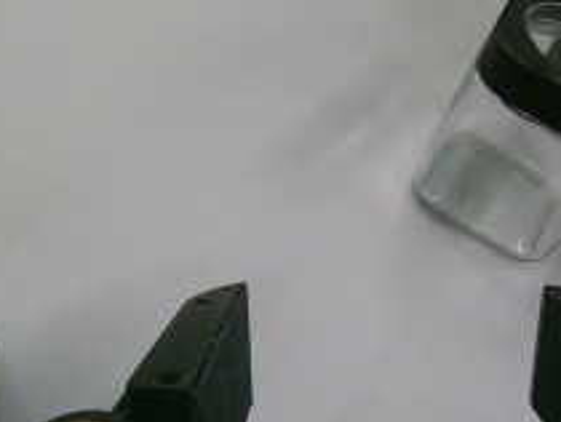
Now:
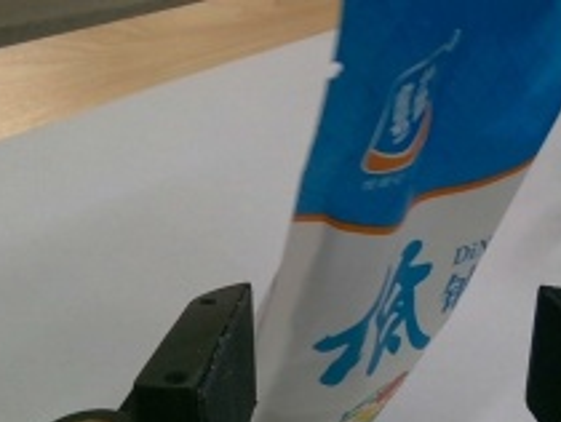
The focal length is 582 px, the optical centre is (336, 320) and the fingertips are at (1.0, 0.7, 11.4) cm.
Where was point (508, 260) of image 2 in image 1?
[273, 165]
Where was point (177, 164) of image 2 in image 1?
out of view
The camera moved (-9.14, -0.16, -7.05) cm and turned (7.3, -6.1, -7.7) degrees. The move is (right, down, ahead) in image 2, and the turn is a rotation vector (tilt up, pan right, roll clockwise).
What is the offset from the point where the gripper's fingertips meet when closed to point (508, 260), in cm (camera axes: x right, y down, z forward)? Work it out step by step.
Match in image 1: (273, 165)
Lens distortion: small
With the camera's turn undone = (273, 165) rotated by (-7.3, 6.1, 7.7) degrees = (352, 240)
Parallax in x = 352 - 508 = -156 px
Pixels from centre = 352 - 336 = 16 px
Depth = (focal length * move right - pixels from centre * move ahead) / parallax = (582 * (-9.14) - 16 * (-7.05)) / (-156) = (-5319.48 - (-112.8)) / (-156) = -5206.68 / (-156) = 33.4 cm
Right of the camera = (x - centre x) * depth / focal length = (508 - 336) * 33.4 / 582 = 9.9 cm
Down from the camera = (y - centre y) * depth / focal length = (260 - 320) * 33.4 / 582 = -3.4 cm
Offset = (right, down, depth) - fingertips = (9.9, -3.4, 33.4) - (1.0, 0.7, 11.4) = (8.9, -4.1, 22.0) cm
Between the fingers? no
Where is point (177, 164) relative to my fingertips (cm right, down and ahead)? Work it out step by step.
Match in image 1: out of view, so can't triangulate
Depth ≈ 30.5 cm
Right of the camera = (x - centre x) * depth / focal length = (177 - 336) * 30.5 / 582 = -8.3 cm
Down from the camera = (y - centre y) * depth / focal length = (164 - 320) * 30.5 / 582 = -8.2 cm
Offset = (right, down, depth) - fingertips = (-8.3, -8.2, 30.5) - (1.0, 0.7, 11.4) = (-9.3, -8.9, 19.1) cm
Between the fingers? no
